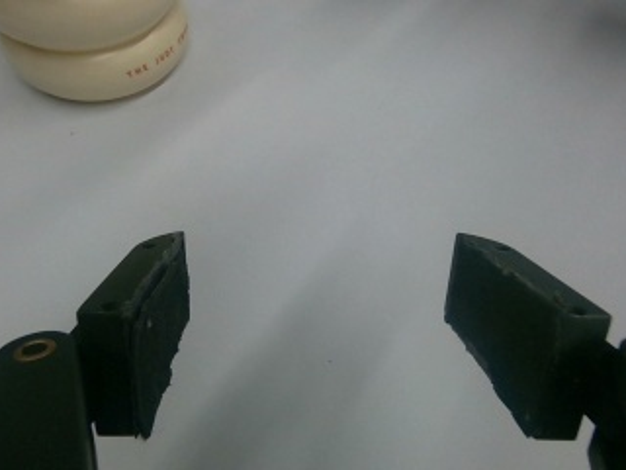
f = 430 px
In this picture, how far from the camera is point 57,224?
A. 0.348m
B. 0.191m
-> B
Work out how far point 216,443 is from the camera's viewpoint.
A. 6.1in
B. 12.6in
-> A
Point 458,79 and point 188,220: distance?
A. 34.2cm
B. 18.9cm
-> B
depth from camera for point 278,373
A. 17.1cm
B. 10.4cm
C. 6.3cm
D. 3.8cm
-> A
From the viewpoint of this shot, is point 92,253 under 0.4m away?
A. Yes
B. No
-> A
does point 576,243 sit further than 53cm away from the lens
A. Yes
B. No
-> B
